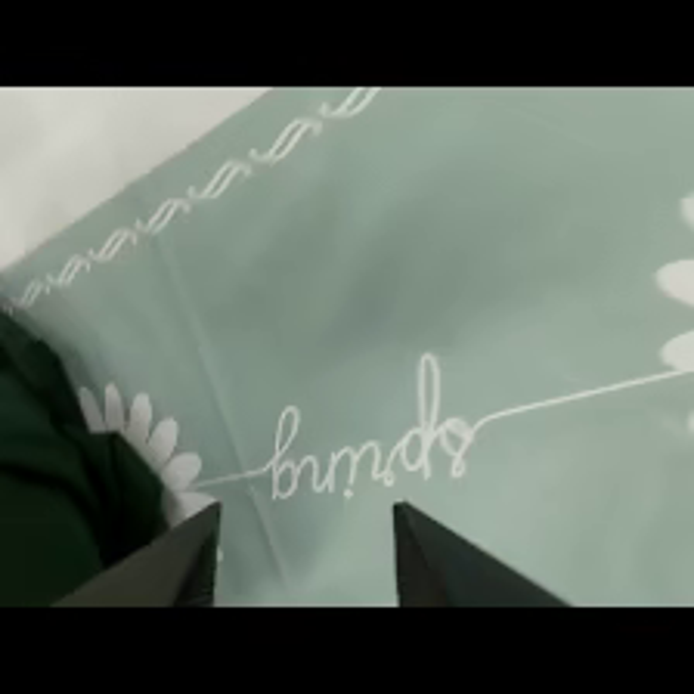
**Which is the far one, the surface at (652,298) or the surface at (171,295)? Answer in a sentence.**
When the surface at (652,298) and the surface at (171,295) are compared by camera distance, the farther is the surface at (171,295).

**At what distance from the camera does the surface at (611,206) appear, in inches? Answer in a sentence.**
In this image, the depth of the surface at (611,206) is roughly 8.0 in.

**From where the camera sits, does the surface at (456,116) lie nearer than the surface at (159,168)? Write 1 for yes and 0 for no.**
1

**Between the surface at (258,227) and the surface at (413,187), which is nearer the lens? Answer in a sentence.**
Comparing how far the surface at (413,187) and the surface at (258,227) are from the camera, the nearer is the surface at (413,187).

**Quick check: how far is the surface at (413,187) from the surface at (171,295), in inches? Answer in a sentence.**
A straight line from the surface at (413,187) to the surface at (171,295) would be 4.7 in long.

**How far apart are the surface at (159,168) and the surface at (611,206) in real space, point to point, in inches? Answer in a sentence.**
The Euclidean distance from the surface at (159,168) to the surface at (611,206) measures 7.0 in.

